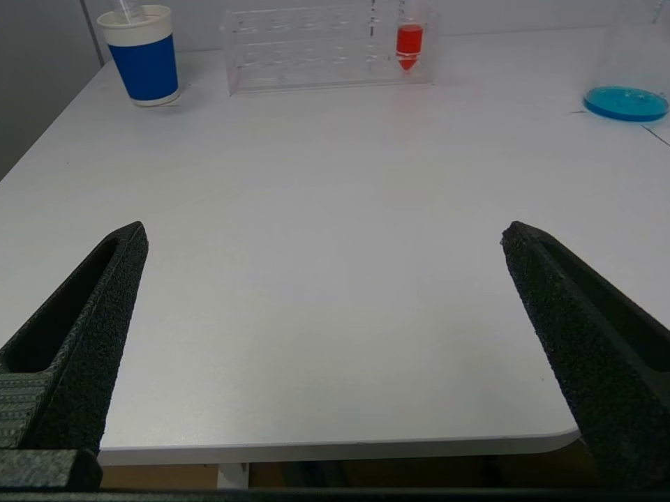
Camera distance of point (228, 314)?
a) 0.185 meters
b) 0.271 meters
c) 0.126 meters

b)

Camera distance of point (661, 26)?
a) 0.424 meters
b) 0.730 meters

a)

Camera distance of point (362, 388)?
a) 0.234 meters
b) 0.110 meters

a)

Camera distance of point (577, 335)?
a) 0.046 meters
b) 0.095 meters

b)

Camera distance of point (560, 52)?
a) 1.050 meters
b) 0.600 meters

b)

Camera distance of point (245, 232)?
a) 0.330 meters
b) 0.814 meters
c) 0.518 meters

a)

